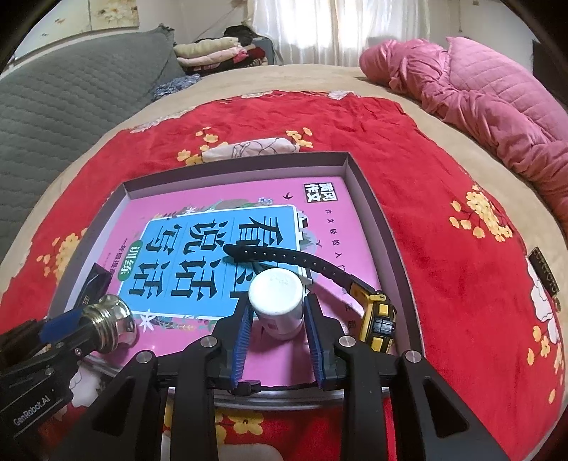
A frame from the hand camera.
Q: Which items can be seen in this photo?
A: Box, white ball, strapped yellow-and-black object, metallic round object, bedding, gripper
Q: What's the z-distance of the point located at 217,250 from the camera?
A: 0.184 m
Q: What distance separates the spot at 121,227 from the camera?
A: 0.220 m
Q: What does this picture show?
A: A black gripper holds a white ball over a shallow box with a pink and blue printed bottom, set on a red floral cloth on a bed.
